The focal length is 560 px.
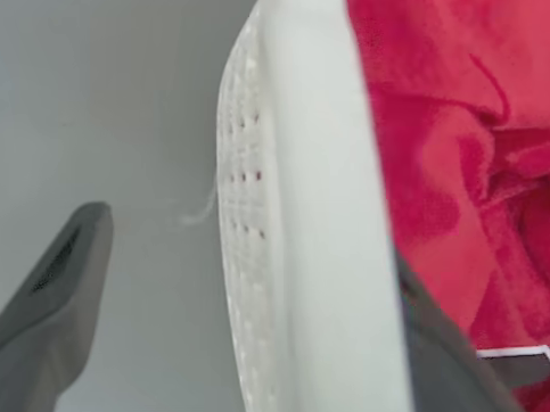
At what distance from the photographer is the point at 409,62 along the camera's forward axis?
115 mm

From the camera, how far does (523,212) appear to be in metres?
0.184

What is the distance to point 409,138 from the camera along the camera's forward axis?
118 mm

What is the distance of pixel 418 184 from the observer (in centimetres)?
11.8

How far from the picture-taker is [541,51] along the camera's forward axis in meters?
0.124

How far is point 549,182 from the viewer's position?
17.6cm

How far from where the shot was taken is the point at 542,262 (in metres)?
0.183

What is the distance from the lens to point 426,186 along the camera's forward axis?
11.8 cm
